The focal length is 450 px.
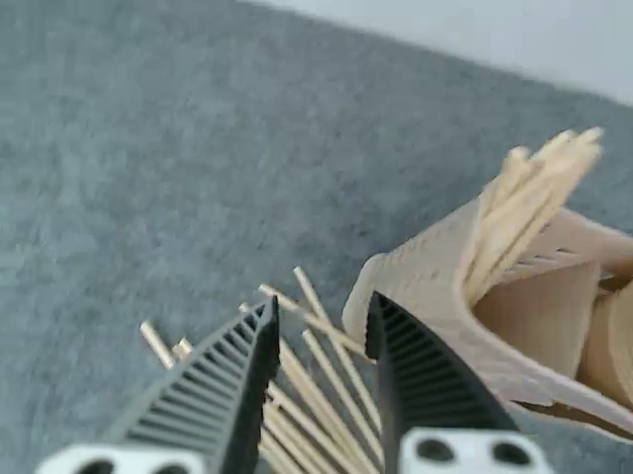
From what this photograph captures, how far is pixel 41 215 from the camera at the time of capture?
0.291 m

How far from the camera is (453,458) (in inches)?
2.86

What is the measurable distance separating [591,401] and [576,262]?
76 mm

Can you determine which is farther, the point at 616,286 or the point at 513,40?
the point at 513,40

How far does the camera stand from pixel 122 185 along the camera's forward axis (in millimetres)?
309

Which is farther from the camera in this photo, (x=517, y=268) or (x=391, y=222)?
(x=391, y=222)

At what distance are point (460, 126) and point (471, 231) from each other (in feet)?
0.777

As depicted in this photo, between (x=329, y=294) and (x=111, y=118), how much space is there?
0.202m

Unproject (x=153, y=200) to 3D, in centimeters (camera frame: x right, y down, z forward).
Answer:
(-11.2, -2.6, 31.1)

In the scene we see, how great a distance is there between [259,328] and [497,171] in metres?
0.334

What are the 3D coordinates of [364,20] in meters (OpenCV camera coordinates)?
(0.044, -0.192, 0.395)

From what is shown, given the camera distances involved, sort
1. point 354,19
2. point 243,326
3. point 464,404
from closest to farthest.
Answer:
point 464,404 < point 243,326 < point 354,19

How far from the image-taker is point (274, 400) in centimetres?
29.0

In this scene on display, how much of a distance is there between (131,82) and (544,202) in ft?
0.965

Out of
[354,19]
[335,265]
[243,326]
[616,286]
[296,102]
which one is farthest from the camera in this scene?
[354,19]

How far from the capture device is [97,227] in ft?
0.975

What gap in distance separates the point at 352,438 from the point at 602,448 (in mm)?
201

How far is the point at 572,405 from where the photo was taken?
0.197 metres

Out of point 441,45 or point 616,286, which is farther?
point 441,45

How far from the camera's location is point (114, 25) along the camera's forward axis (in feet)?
1.132

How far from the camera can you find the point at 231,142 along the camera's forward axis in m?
0.338

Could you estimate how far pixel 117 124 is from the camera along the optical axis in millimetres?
321

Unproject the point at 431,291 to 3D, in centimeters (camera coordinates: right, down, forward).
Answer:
(5.2, 2.4, 19.9)
